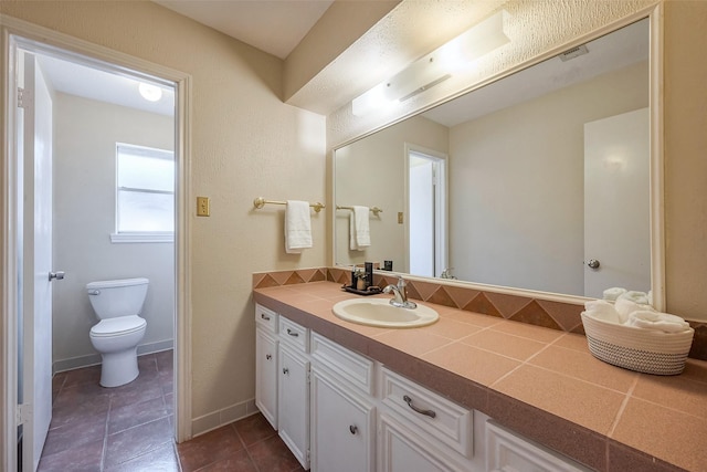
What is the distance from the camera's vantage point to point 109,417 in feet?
5.60

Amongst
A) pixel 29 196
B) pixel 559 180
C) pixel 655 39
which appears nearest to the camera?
pixel 655 39

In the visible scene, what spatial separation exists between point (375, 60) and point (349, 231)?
1019 millimetres

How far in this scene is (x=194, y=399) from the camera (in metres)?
1.56

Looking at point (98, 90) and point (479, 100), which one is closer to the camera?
point (479, 100)

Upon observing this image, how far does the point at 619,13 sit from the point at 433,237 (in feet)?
3.24

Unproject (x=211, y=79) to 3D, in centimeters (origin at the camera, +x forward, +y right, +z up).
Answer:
(162, -81, 90)

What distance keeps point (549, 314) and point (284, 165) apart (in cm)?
163

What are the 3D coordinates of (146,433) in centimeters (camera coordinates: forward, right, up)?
(157, -115, -110)

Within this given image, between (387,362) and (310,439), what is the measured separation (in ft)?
2.24

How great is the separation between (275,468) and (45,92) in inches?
89.6

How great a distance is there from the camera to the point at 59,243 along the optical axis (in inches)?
88.6

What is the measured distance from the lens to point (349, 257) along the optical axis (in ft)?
6.43

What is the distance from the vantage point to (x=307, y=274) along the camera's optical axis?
1.98 m

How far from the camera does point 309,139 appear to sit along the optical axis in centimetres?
202

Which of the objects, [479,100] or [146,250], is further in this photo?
[146,250]

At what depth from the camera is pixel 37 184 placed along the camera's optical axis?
131cm

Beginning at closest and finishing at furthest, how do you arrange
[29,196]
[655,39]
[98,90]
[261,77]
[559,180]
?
[655,39], [559,180], [29,196], [261,77], [98,90]

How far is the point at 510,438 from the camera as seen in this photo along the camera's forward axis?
58cm

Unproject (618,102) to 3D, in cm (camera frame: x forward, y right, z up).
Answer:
(87, 82, 41)

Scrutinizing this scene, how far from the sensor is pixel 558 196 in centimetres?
102

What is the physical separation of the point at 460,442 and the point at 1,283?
1730 millimetres

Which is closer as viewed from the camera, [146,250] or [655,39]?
[655,39]
